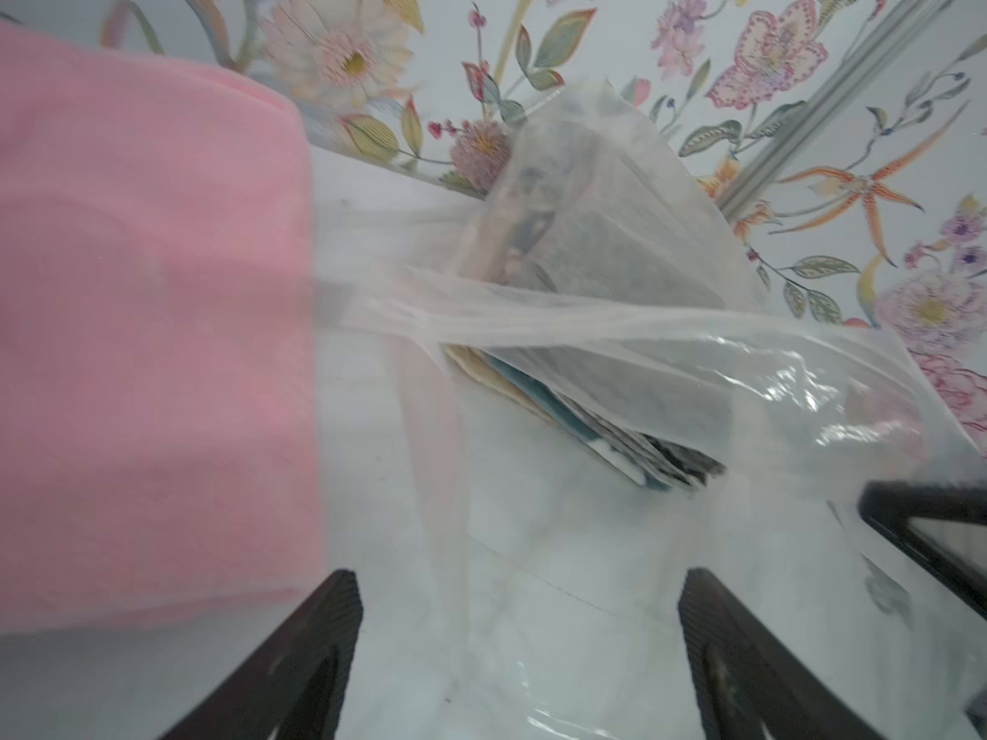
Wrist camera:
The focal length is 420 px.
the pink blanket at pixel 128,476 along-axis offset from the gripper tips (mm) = 67
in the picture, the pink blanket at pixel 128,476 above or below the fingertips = above
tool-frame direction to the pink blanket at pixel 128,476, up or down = down
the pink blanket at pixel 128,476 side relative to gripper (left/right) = left
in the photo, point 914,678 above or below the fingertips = below
